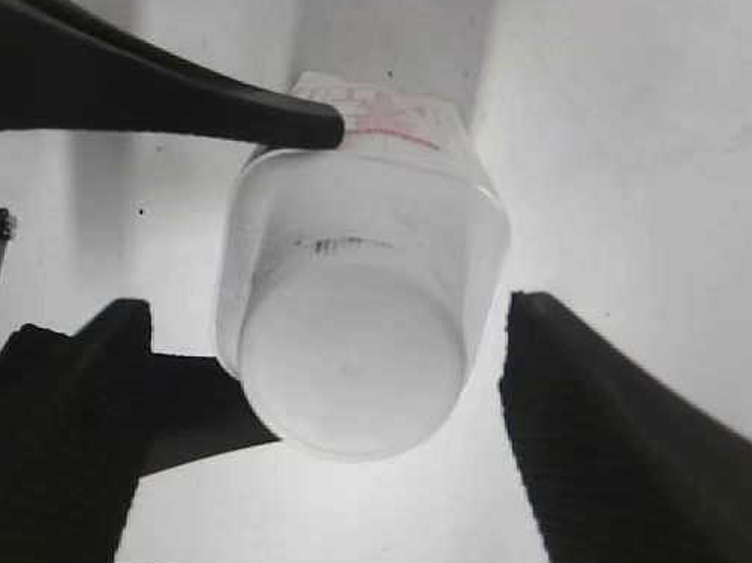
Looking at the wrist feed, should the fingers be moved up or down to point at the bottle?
up
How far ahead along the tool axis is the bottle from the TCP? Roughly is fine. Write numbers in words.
one centimetre
